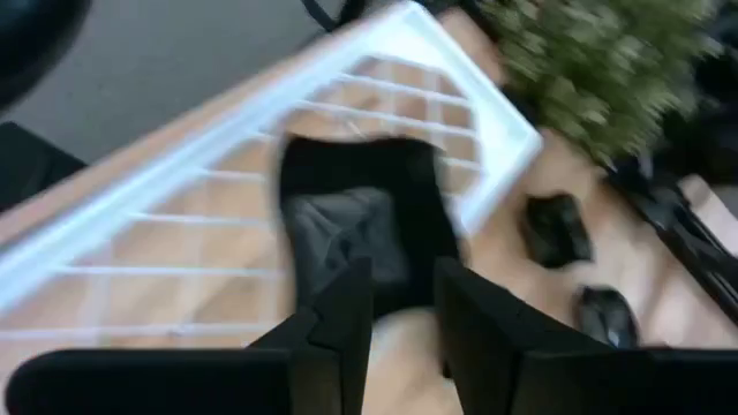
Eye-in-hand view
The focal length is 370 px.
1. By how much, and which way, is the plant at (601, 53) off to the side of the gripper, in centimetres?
Approximately 17.6cm right.
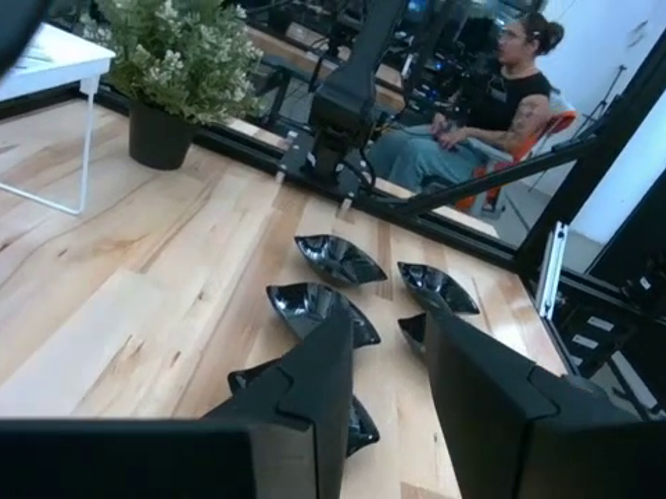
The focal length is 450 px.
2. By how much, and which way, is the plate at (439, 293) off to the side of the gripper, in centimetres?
Approximately 9.1cm right.
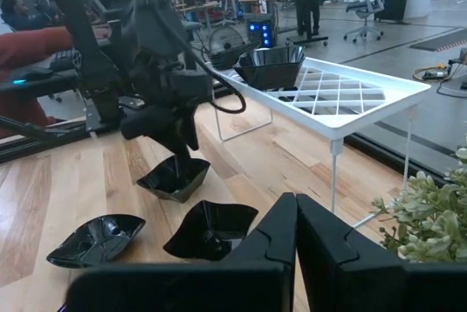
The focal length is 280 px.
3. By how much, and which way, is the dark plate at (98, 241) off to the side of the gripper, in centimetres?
Approximately 22.3cm left.
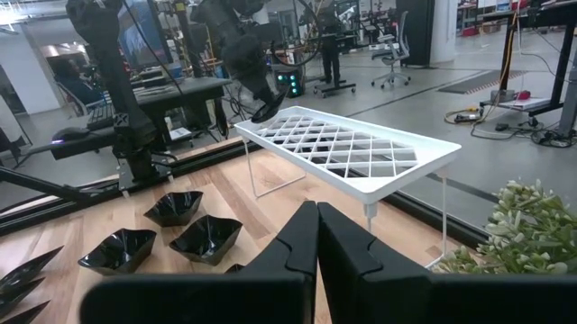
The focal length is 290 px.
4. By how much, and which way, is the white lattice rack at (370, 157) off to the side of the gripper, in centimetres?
Approximately 8.0cm right.
